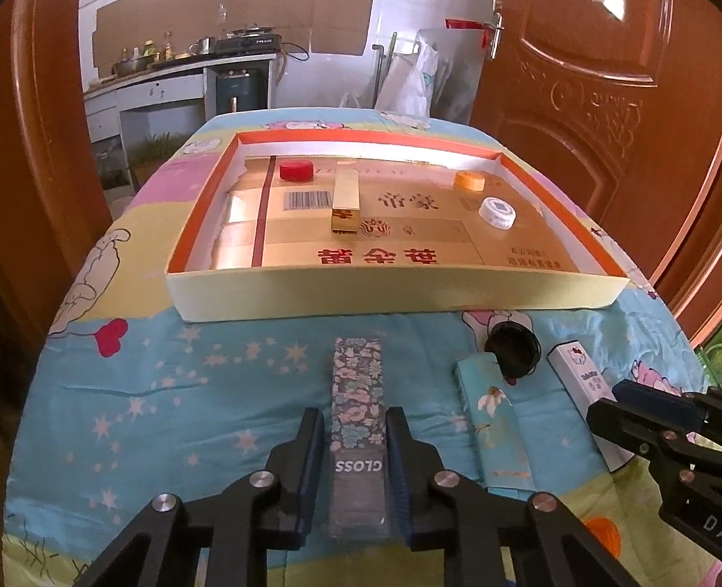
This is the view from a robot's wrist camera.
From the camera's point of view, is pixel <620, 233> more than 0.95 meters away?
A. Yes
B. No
B
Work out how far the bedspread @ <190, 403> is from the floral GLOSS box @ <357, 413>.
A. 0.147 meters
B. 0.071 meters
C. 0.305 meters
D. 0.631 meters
B
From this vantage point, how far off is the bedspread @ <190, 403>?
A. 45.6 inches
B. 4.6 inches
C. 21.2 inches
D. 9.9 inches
B
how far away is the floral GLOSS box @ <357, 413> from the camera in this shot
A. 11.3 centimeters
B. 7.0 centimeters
A
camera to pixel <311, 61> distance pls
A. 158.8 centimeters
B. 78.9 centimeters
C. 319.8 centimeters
A
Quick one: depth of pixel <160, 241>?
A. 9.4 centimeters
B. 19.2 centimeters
B
